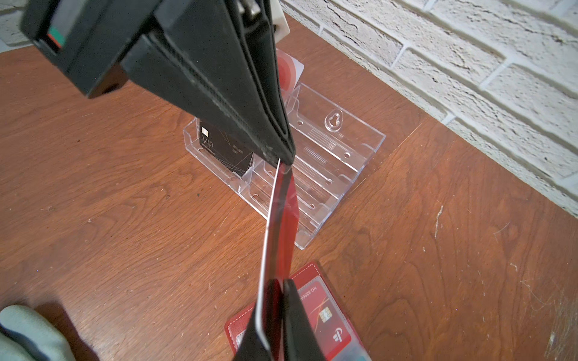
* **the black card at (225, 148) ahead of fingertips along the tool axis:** 18 centimetres
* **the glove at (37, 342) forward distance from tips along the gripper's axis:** 3 centimetres
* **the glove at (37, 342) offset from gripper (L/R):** left: 19 centimetres
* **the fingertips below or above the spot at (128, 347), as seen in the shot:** above
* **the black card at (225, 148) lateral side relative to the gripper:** left
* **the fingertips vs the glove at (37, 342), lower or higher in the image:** higher
